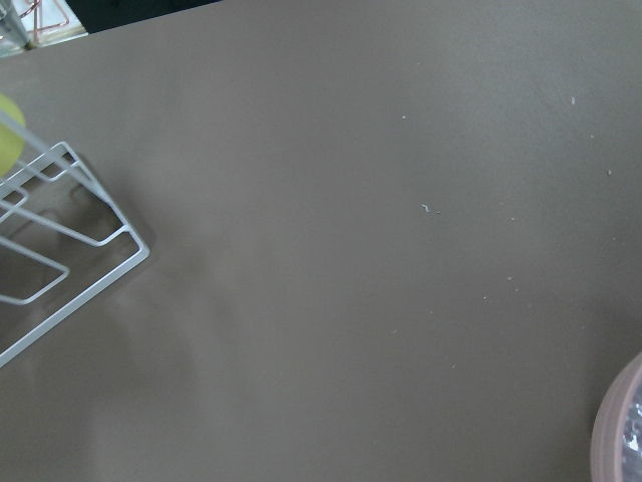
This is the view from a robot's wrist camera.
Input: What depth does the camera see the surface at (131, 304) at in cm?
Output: 36.9
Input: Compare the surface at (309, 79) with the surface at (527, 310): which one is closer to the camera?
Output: surface at (527, 310)
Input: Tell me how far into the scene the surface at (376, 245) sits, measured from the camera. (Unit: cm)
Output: 37.4
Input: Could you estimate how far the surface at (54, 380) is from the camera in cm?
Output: 35.5
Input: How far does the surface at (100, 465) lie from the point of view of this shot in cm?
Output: 33.5
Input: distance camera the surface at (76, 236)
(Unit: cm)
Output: 35.4
